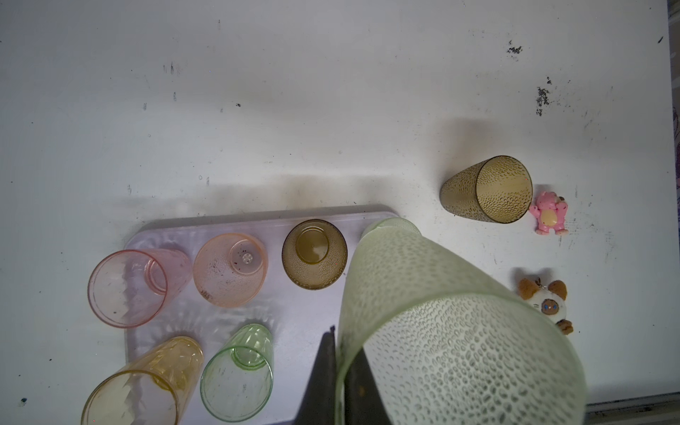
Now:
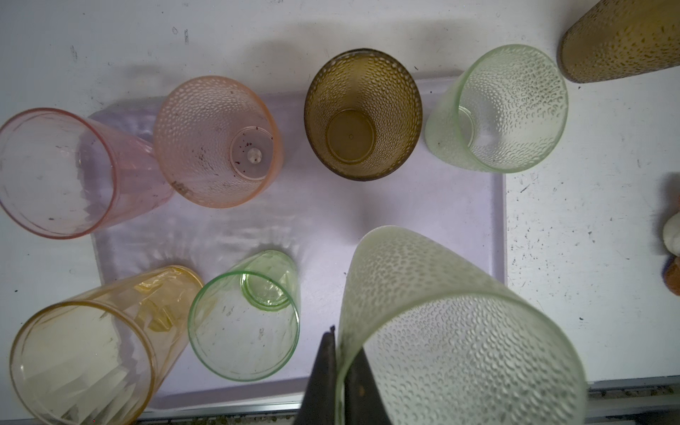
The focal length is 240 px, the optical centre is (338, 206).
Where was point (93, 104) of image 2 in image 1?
[137, 222]
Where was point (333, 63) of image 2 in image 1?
[299, 226]
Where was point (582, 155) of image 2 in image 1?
[460, 256]
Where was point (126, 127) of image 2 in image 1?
[160, 239]
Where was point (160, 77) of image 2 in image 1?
[187, 205]
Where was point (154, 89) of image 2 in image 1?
[182, 213]
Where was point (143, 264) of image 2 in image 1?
[157, 336]
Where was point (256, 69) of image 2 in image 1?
[252, 202]
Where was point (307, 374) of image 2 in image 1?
[276, 421]
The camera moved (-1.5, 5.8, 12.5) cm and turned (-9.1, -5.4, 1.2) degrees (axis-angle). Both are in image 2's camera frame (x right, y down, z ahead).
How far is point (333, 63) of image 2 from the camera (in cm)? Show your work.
In image 1: (299, 226)
Lens distortion: small, but non-square pixels can throw off triangulation
Estimated depth ≈ 14.2 cm
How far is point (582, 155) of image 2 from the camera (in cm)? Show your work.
In image 1: (460, 256)
Lens distortion: small
Without the rotation = (460, 256) rotated by (9.1, 5.4, -1.2) degrees = (488, 216)
Shift in x = 488 - 582 = -94 px
Pixels from centre = 488 - 338 = 150 px
Depth = (focal length · move right - pixels from centre · move ahead) / shift = (240 · (-1.5) - 150 · 12.5) / (-94) = (-360 - 1875) / (-94) = -2235 / (-94) = 23.8 cm
